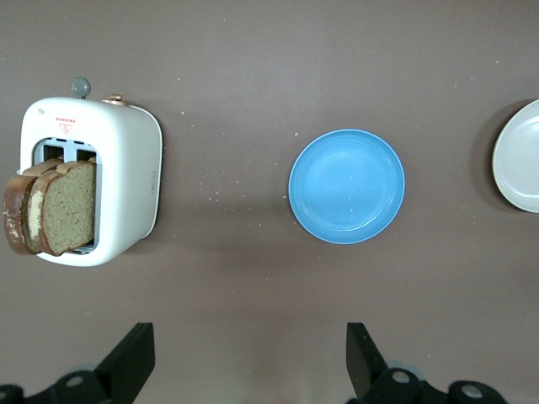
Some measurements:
(1) how far from the slice seen at x=62, y=197 are the gripper tips right now
Use mm.
Solution: 325 millimetres
(2) how far from the blue plate seen at x=347, y=176 are the gripper tips right now
Use mm.
Solution: 445 millimetres
(3) how far from the toaster seen at x=113, y=130 are the gripper tips right now
Use mm.
Solution: 344 millimetres
